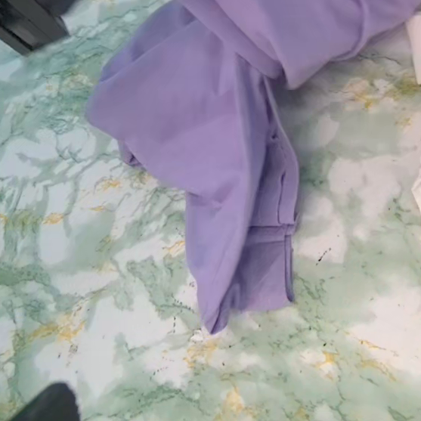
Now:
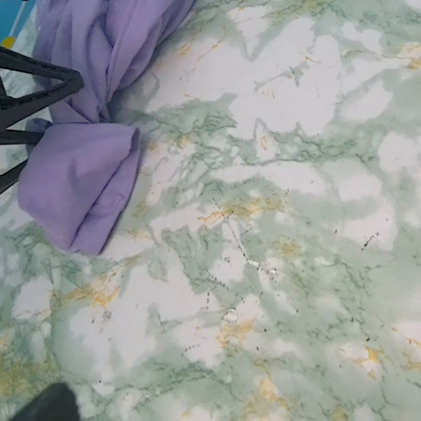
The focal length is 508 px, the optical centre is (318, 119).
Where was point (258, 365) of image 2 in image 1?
[224, 379]
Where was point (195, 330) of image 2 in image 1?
[162, 354]
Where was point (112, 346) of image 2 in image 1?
[80, 378]
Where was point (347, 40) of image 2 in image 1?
hidden
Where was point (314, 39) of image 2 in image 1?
hidden
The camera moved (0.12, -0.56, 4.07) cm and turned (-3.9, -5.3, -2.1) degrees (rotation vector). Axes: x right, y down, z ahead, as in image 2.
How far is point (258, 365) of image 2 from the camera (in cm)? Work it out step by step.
Same point in image 1: (224, 379)
Lens distortion: small, but non-square pixels can throw off triangulation
Depth: about 32.8 cm
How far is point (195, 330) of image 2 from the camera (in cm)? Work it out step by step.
Same point in image 1: (162, 354)
Lens distortion: small, but non-square pixels can throw off triangulation
Depth: about 36.0 cm
